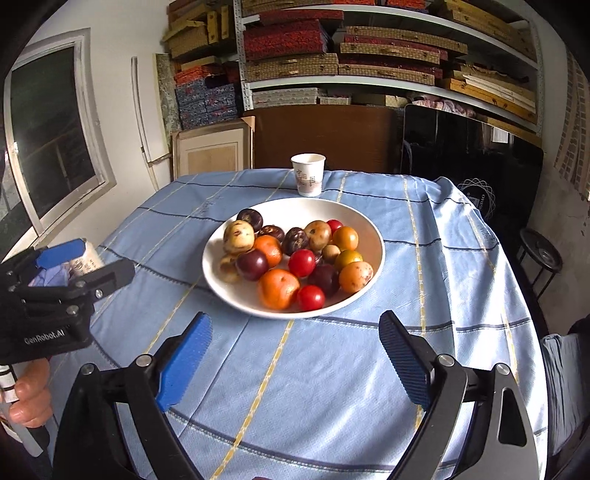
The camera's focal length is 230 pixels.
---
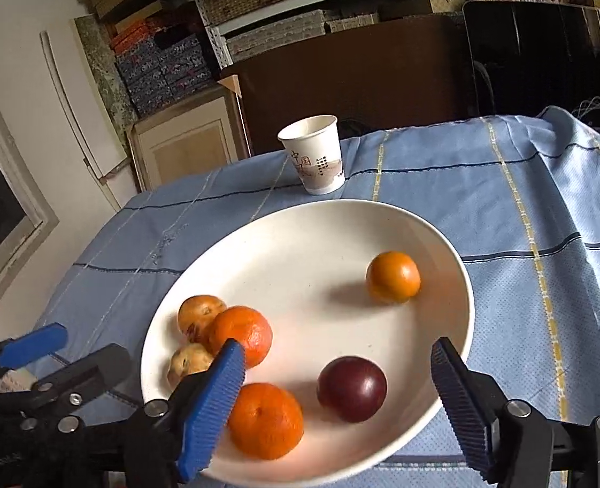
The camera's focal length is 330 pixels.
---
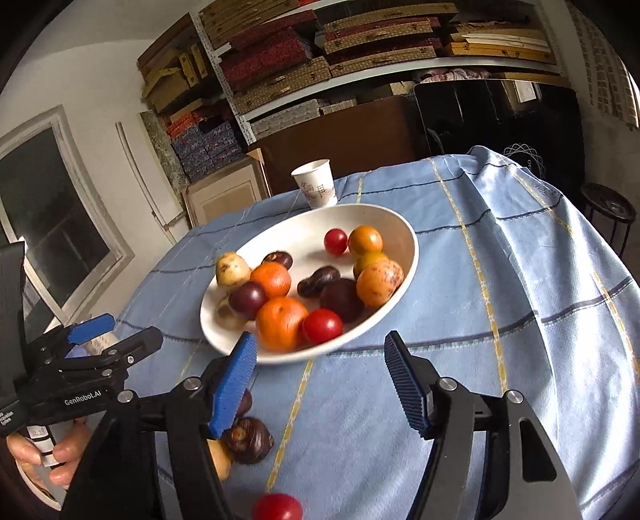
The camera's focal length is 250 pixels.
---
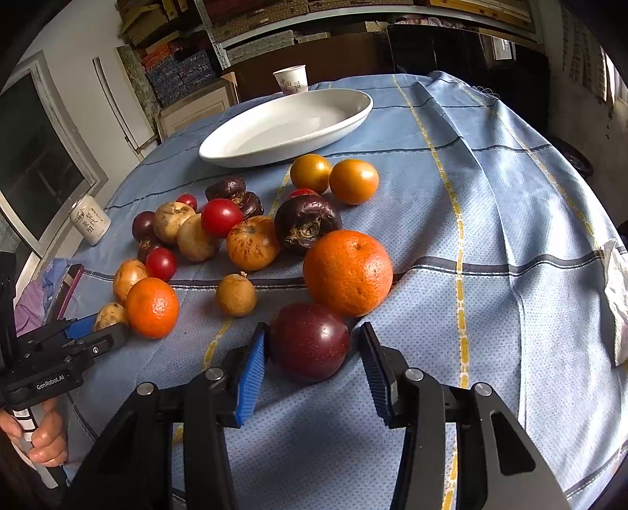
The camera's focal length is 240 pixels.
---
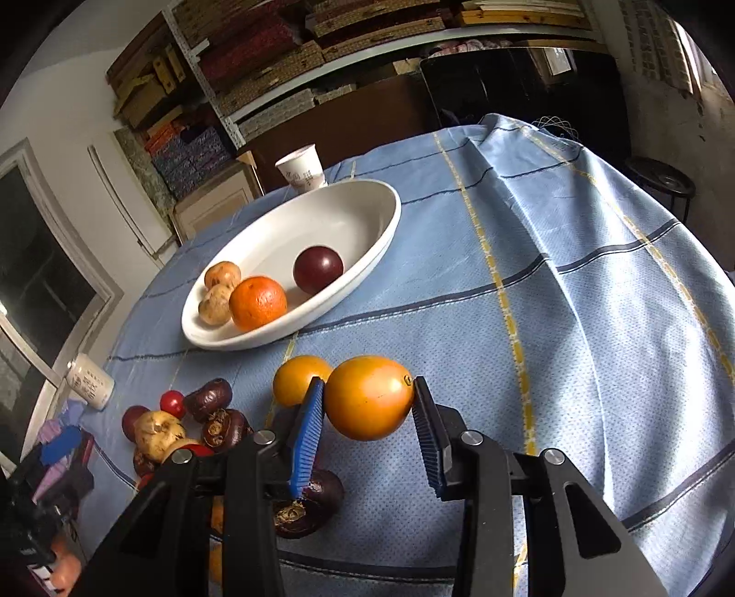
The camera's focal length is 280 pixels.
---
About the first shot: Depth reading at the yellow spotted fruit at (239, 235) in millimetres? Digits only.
273
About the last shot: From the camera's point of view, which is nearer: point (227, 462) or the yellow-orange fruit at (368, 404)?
point (227, 462)
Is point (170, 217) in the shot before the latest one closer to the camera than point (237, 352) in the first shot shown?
yes
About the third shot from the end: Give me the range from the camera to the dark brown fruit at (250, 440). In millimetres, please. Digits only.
142
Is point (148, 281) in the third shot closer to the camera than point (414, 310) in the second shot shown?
no
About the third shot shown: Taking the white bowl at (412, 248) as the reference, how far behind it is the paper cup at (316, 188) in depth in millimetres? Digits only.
199
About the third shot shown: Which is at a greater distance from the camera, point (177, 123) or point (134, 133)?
point (177, 123)
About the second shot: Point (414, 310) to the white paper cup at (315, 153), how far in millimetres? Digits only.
221
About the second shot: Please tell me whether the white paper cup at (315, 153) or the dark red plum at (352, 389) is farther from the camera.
white paper cup
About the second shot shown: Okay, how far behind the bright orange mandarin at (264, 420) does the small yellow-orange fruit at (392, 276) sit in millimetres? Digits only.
60
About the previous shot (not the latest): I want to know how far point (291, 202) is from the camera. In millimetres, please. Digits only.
147
